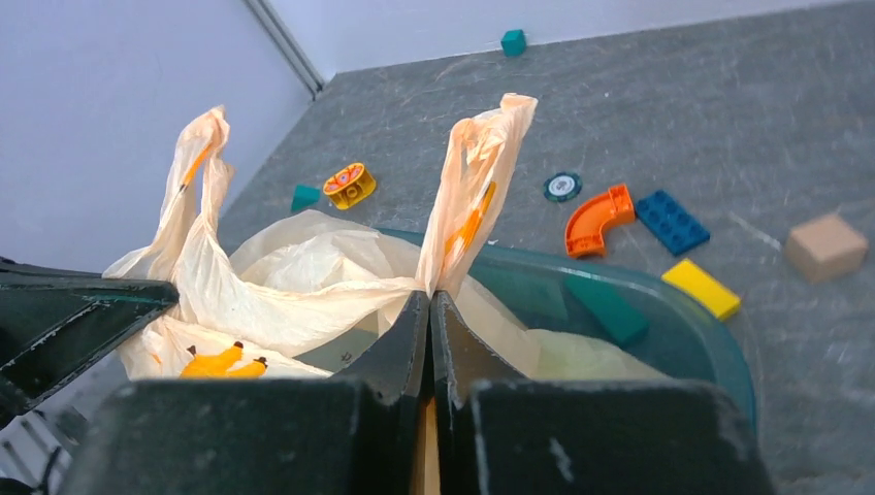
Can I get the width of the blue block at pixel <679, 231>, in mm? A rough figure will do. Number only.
32
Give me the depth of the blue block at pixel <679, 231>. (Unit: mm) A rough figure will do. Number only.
369
